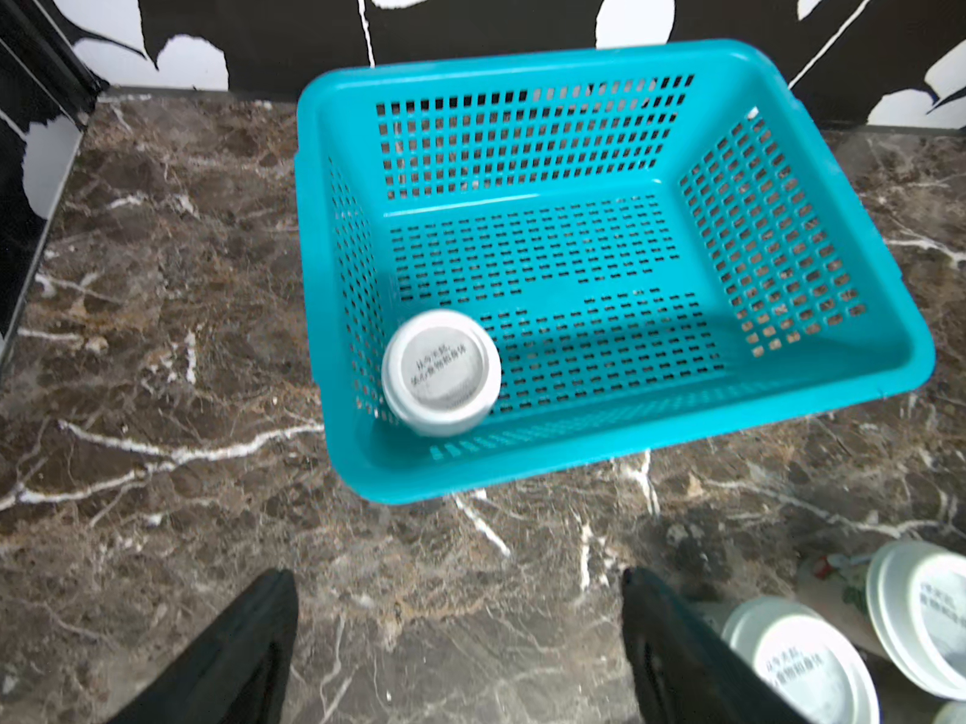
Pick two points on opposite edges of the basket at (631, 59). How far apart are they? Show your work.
True span ≈ 26.1 cm
Edges: (556, 52), (643, 451)
Apparent span = √((643 − 556)² + (451 − 52)²) = 408 px
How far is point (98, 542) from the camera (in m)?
0.266
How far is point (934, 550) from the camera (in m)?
0.228
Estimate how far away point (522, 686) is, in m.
0.258
